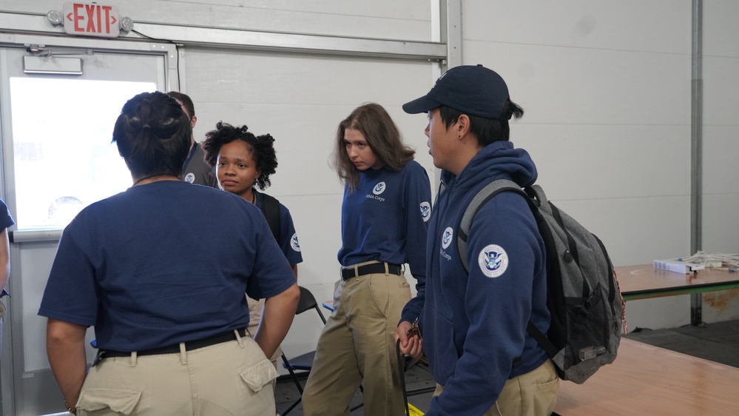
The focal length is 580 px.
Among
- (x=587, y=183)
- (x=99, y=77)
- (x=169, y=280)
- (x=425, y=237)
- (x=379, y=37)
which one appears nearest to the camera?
(x=169, y=280)

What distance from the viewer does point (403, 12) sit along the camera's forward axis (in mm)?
4035

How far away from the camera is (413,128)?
4.09 meters

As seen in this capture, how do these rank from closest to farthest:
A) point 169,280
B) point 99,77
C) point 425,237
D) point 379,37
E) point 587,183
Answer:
point 169,280 < point 425,237 < point 99,77 < point 379,37 < point 587,183

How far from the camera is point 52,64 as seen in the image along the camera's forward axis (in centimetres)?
325

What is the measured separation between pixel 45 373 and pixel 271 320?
2.55 m

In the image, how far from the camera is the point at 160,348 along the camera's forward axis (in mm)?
1201

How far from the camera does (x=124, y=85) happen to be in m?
3.44

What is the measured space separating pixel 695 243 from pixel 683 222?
0.21 meters

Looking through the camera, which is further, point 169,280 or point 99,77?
point 99,77

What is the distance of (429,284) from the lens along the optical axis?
1.38 m

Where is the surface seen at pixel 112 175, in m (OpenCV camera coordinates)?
(-1.53, -0.20, 3.43)

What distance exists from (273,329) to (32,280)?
250 centimetres

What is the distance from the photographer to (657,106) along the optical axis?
193 inches

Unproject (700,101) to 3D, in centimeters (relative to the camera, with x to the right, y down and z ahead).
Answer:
(286, -92, 498)

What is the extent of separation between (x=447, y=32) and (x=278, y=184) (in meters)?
1.62

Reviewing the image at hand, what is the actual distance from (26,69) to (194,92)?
0.90 m

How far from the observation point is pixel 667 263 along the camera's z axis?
342cm

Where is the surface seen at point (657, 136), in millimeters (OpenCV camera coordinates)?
(2450, -608, 4910)

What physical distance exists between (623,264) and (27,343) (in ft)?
14.3

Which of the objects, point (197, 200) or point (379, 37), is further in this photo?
point (379, 37)

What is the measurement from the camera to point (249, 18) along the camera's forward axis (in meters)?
3.64

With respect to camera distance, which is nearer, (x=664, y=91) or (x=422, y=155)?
(x=422, y=155)
